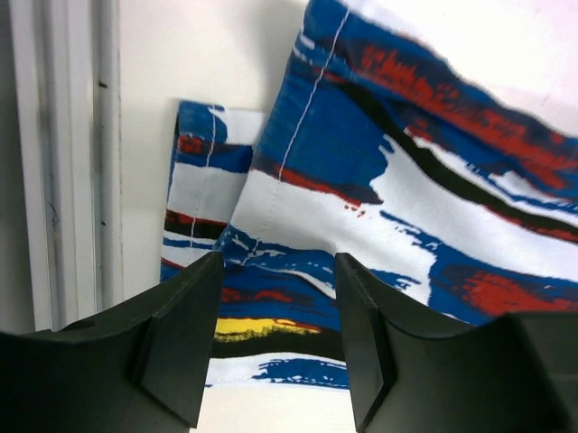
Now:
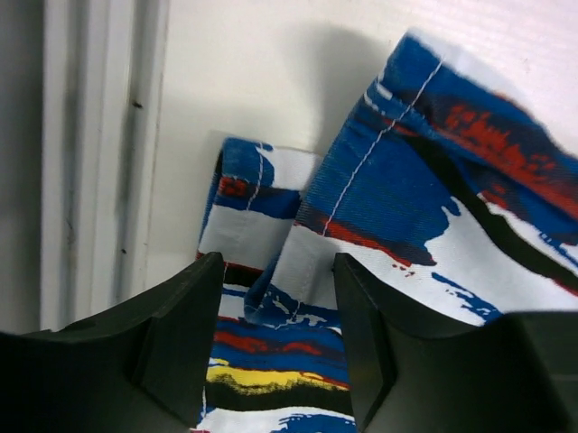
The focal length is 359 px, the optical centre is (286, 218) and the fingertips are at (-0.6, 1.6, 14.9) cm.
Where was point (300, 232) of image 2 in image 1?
[257, 182]
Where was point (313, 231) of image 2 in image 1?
[269, 180]
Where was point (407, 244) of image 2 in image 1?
[354, 184]
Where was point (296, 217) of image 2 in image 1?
[251, 168]
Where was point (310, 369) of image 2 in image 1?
[282, 316]
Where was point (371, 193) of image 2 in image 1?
[317, 141]
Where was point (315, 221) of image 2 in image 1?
[269, 170]
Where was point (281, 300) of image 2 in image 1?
[240, 239]
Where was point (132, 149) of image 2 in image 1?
[101, 126]
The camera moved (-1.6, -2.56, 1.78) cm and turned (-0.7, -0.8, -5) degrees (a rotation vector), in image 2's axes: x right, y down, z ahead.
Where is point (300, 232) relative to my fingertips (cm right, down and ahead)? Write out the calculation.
Match in image 1: (257, 182)
Lens distortion: small
Corrected for the turn = (257, 182) rotated by (0.7, 0.8, 5) degrees = (265, 175)
Parallax in y = 175 - 232 = -57 px
Pixels from centre = 175 - 218 = -43 px
Depth = (focal length * move down - pixels from centre * move ahead) / parallax = (359 * (-2.56) - (-43) * 1.78) / (-57) = (-919.04 - (-76.54)) / (-57) = -842.5 / (-57) = 14.8 cm
Right of the camera = (x - centre x) * depth / focal length = (300 - 286) * 14.8 / 359 = 0.6 cm
Down from the camera = (y - centre y) * depth / focal length = (232 - 218) * 14.8 / 359 = 0.6 cm
Offset = (right, down, depth) - fingertips = (0.6, 0.6, 14.8) - (-0.6, 1.6, 14.9) = (1.2, -1.0, -0.1) cm
Is that point where the fingertips would close? maybe
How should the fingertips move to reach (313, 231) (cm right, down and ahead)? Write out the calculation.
Match in image 1: (269, 180)
Lens distortion: small
Corrected for the turn = (269, 180) rotated by (0.7, 0.8, 5) degrees = (278, 174)
Parallax in y = 174 - 231 = -57 px
Pixels from centre = 174 - 218 = -44 px
Depth = (focal length * move down - pixels from centre * move ahead) / parallax = (359 * (-2.56) - (-44) * 1.78) / (-57) = (-919.04 - (-78.32)) / (-57) = -840.72 / (-57) = 14.7 cm
Right of the camera = (x - centre x) * depth / focal length = (313 - 286) * 14.7 / 359 = 1.1 cm
Down from the camera = (y - centre y) * depth / focal length = (231 - 218) * 14.7 / 359 = 0.5 cm
Offset = (right, down, depth) - fingertips = (1.1, 0.5, 14.7) - (-0.6, 1.6, 14.9) = (1.7, -1.1, -0.2) cm
Is that point where the fingertips would close? maybe
